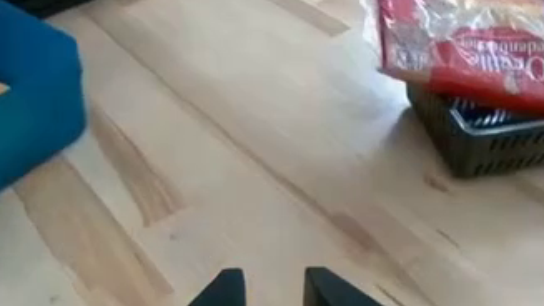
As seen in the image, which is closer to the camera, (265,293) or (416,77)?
(265,293)

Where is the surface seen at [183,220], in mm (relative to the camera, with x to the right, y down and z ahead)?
(-54, 41, 328)

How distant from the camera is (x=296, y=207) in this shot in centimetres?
33.6

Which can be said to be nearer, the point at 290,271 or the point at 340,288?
the point at 340,288

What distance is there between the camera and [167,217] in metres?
0.33

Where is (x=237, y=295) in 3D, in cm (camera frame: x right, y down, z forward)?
(-0.6, 2.4, 8.9)

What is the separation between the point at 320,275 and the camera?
0.334ft

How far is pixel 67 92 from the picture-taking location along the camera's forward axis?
359 millimetres

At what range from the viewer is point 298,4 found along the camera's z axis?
20.34 inches

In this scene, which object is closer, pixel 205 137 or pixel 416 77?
pixel 416 77

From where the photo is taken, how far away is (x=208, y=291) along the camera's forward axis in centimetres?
9.0

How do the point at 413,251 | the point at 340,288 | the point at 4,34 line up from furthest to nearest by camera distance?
the point at 4,34 > the point at 413,251 > the point at 340,288

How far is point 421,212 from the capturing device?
333 millimetres

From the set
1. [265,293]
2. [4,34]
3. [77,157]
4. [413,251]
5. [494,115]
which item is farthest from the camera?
[4,34]

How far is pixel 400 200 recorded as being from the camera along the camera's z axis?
34.0 cm

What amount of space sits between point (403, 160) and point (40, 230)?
237 mm

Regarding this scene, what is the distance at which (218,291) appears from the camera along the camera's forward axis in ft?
0.29

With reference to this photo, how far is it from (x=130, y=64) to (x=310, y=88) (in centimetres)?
15.1

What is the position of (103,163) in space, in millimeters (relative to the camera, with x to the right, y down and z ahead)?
(-115, 7, 365)

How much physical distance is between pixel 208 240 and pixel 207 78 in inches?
6.35

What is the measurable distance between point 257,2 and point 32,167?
0.868ft

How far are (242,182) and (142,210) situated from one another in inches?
2.61

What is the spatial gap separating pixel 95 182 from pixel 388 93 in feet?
0.73
